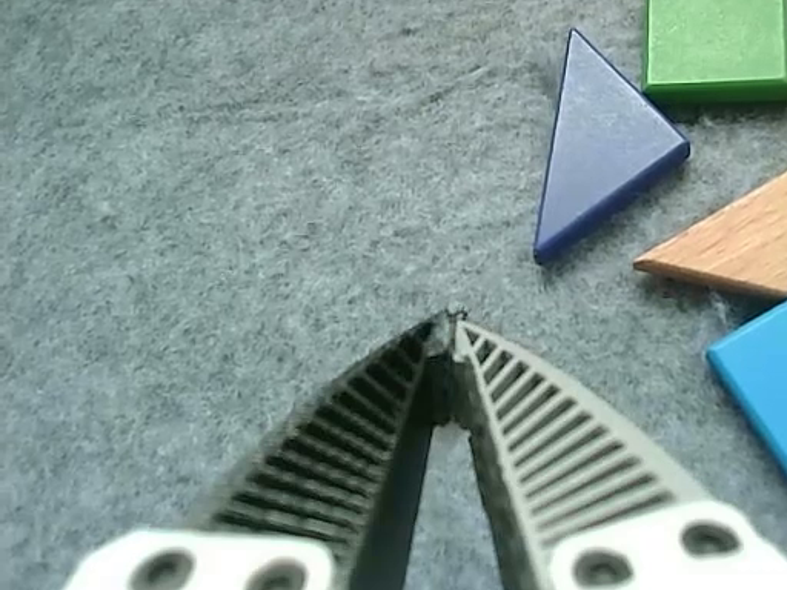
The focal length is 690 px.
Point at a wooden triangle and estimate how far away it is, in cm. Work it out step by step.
Location: (746, 241)
Endpoints: (723, 208), (775, 297)
Apparent size = √((775 - 723)² + (297 - 208)²) = 103 px
True size ≈ 2.2 cm
Depth = focal length × true size / apparent size = 690 × 2.2 / 103 = 14.7 cm
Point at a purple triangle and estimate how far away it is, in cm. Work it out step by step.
Location: (603, 148)
Endpoints: (552, 145), (677, 167)
Apparent size = √((677 - 552)² + (167 - 145)²) = 127 px
True size ≈ 3.0 cm
Depth = focal length × true size / apparent size = 690 × 3.0 / 127 = 16.3 cm
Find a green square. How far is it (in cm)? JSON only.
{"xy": [718, 34], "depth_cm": 17.1}
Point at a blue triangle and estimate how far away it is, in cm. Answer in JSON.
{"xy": [784, 371], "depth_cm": 14.1}
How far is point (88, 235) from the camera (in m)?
0.214
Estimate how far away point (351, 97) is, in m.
0.206
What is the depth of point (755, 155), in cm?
16.8
